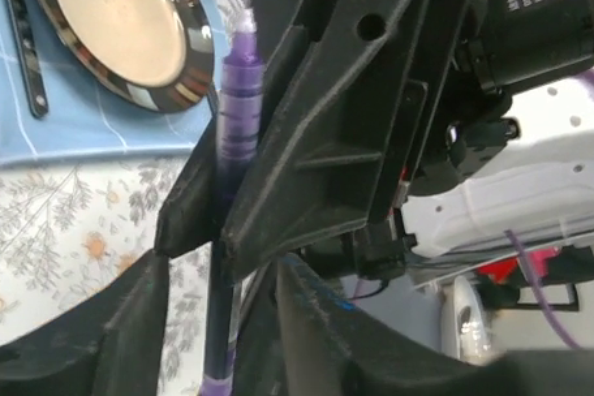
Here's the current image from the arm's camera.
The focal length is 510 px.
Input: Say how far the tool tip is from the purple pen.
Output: ~5.5 centimeters
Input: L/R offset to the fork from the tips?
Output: left by 14.1 centimeters
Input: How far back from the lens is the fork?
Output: ~38.1 centimeters
